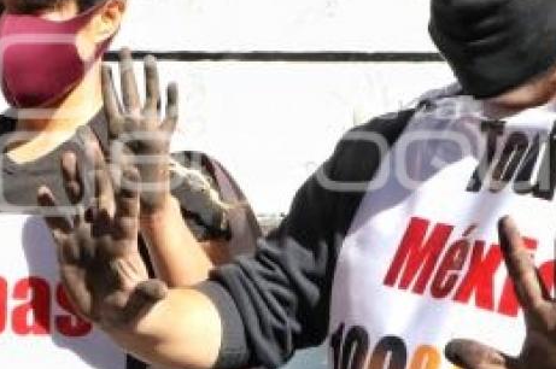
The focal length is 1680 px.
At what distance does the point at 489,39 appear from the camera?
2.20 m

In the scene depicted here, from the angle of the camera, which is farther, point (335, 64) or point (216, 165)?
point (335, 64)

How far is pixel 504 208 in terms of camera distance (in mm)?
2178

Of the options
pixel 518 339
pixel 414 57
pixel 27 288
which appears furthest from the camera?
pixel 414 57

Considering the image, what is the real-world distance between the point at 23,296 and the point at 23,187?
18cm

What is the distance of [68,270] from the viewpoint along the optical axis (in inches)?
85.3

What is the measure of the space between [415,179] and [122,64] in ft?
1.40

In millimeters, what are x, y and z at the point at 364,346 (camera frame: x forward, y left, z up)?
(2247, -116, -216)

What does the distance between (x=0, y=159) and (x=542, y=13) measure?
101cm

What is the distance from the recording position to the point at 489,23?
220 centimetres

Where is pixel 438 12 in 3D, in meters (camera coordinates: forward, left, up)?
(2.26, -0.22, 0.23)

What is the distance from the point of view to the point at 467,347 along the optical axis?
5.78ft

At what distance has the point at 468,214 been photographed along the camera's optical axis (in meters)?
2.22

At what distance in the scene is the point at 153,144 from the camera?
2254 millimetres

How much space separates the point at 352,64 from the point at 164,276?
2.87 meters

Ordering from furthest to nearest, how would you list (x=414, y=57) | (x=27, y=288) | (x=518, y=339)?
(x=414, y=57)
(x=27, y=288)
(x=518, y=339)

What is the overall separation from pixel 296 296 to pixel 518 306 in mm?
351

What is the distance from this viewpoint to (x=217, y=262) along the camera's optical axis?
2628mm

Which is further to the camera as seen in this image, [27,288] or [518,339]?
[27,288]

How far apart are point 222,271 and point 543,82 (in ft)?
1.71

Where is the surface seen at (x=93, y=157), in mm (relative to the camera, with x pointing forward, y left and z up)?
(2192, 242, 35)

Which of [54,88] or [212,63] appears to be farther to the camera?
[212,63]

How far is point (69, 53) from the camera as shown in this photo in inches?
107
